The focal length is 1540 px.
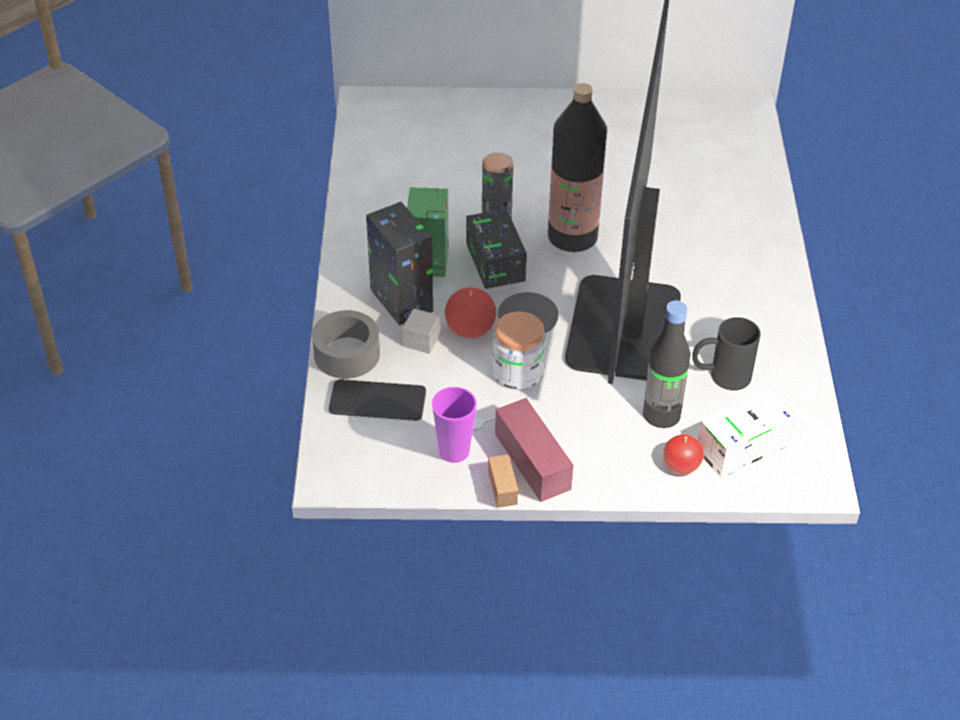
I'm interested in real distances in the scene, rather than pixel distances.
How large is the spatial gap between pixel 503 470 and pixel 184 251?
1602mm

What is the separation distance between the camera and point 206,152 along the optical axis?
407.4 centimetres

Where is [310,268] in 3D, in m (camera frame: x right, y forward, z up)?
(-0.415, 3.770, 0.224)

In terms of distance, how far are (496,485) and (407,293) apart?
0.394m

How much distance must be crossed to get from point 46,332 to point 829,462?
1862 millimetres

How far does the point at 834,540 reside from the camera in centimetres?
321.6

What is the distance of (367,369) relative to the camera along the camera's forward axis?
2432 millimetres

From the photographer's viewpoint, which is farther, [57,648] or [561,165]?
[57,648]

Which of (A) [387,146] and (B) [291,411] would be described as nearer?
(A) [387,146]

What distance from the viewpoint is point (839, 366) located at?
3.560m

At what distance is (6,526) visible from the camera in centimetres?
322.2

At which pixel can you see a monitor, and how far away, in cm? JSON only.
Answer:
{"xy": [637, 251], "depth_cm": 234.7}

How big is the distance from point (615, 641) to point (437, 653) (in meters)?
0.352

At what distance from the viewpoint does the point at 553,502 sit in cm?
226.3

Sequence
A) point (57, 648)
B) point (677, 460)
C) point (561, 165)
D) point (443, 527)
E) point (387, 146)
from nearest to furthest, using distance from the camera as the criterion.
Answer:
point (677, 460)
point (561, 165)
point (387, 146)
point (57, 648)
point (443, 527)

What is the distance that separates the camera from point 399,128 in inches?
112.78

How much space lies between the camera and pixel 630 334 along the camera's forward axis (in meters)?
2.478

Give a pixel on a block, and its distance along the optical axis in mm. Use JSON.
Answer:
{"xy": [421, 331], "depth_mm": 2438}

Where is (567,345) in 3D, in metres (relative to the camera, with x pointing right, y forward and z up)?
(0.140, 2.471, 0.023)
